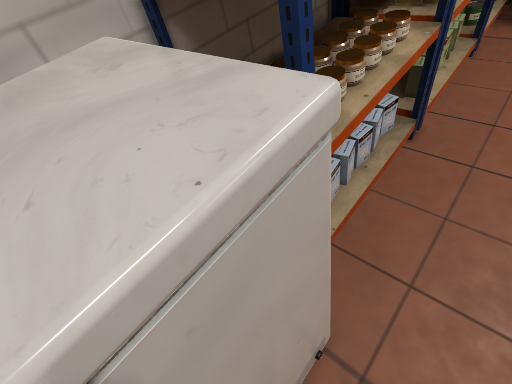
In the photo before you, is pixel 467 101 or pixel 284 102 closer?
pixel 284 102

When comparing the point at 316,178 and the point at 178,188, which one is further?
the point at 316,178

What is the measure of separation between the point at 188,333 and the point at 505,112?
1.834 m

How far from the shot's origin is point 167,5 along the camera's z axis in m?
0.736

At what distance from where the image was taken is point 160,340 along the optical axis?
22.8cm

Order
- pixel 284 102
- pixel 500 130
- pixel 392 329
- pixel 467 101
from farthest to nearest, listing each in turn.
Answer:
pixel 467 101 → pixel 500 130 → pixel 392 329 → pixel 284 102

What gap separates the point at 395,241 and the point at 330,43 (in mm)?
741

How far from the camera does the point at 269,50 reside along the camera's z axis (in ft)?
3.542

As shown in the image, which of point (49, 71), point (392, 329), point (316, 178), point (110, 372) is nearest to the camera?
point (110, 372)

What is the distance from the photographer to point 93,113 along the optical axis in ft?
1.088

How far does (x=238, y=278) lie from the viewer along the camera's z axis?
286 mm

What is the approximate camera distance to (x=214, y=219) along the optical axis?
21.4 cm

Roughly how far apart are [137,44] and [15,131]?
242 mm

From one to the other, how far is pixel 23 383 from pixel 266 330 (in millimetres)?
308

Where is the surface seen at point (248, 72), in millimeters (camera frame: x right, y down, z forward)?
(-9, -137, 328)

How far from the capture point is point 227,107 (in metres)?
0.283

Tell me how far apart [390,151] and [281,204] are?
3.707 feet

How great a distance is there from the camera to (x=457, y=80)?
1686mm

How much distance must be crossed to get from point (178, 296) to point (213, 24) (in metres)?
0.863

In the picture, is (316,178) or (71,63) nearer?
(316,178)

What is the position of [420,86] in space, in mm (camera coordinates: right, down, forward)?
(726, -466, 1261)

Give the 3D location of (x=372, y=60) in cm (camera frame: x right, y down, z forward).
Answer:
(36.5, -41.2, 89.5)

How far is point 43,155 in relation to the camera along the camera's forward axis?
0.287 m
